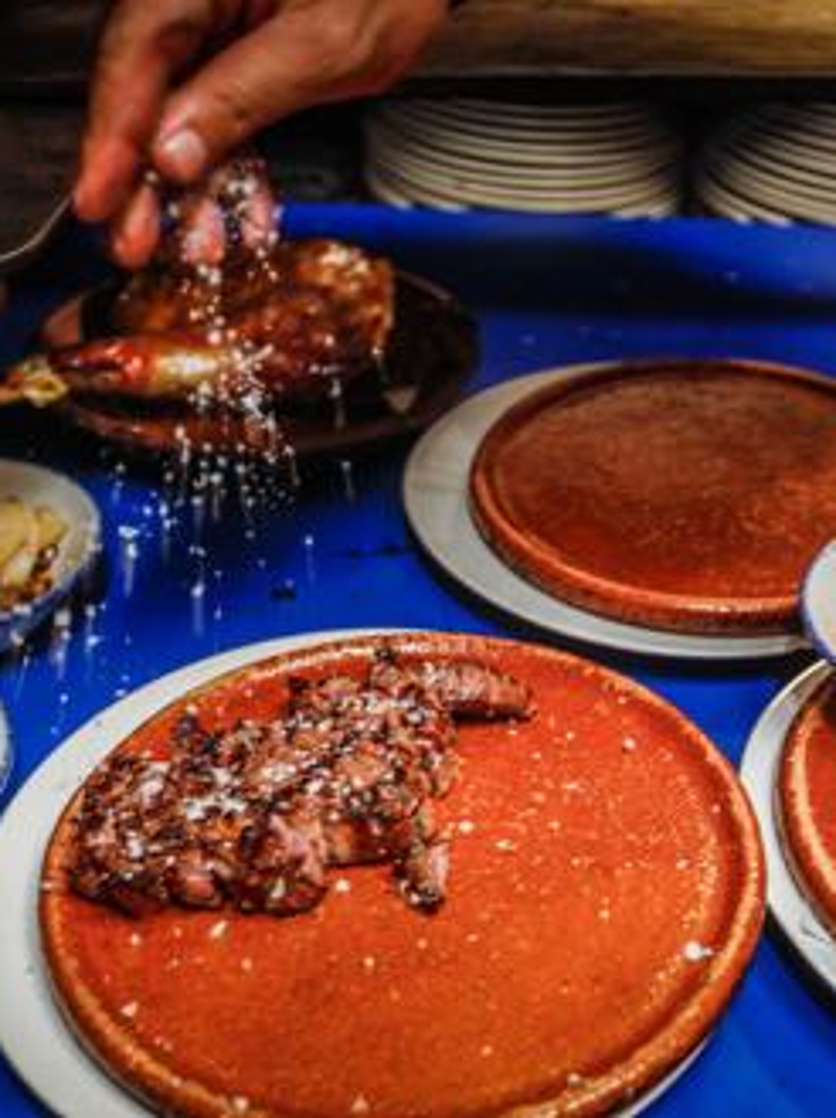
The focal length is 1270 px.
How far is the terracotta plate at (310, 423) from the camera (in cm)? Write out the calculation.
Edges: (56, 407), (464, 385)
Real span ≈ 21.2 cm
Span in pixels = √((464 − 56)² + (407 − 385)²) = 409 px
Distance from the camera = focal length × real span / span in pixels = 1270 × 21.2 / 409 = 65.8 cm
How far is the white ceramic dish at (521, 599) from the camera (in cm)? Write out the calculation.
Edges: (518, 375), (719, 660)
Real span ≈ 17.1 cm
Span in pixels = √((719 − 518)² + (660 − 375)²) = 349 px
Distance from the camera = focal length × real span / span in pixels = 1270 × 17.1 / 349 = 62.2 cm
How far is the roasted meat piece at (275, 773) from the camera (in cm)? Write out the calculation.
Edges: (69, 884), (528, 698)
Real span ≈ 17.3 cm
Span in pixels = √((528 − 69)² + (884 − 698)²) = 495 px
Distance from the camera = focal length × real span / span in pixels = 1270 × 17.3 / 495 = 44.4 cm
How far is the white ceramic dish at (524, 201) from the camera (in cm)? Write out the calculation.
Edges: (371, 193), (677, 199)
Real span ≈ 26.2 cm
Span in pixels = √((677 − 371)² + (199 − 193)²) = 306 px
Distance from the camera = focal length × real span / span in pixels = 1270 × 26.2 / 306 = 108.7 cm
